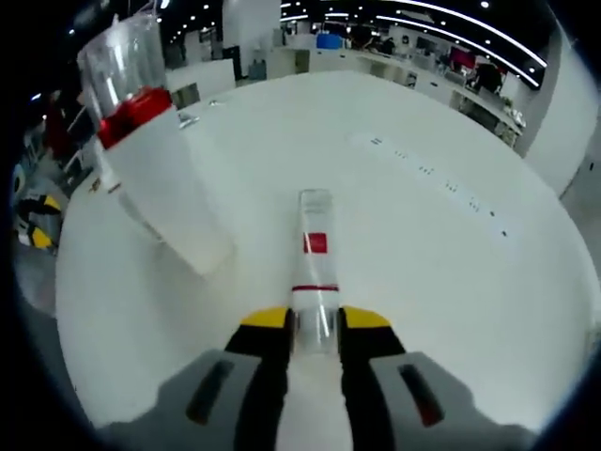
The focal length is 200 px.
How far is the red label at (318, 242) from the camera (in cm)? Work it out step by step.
True size ≈ 1.6 cm
Edges: (303, 242), (327, 242)
Size in pixels = 327 - 303 = 24 px
Distance = focal length · true size / size in pixels = 200 · 1.6 / 24 = 13.3 cm
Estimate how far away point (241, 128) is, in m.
0.281
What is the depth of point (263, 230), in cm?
16.5
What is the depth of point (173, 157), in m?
0.068
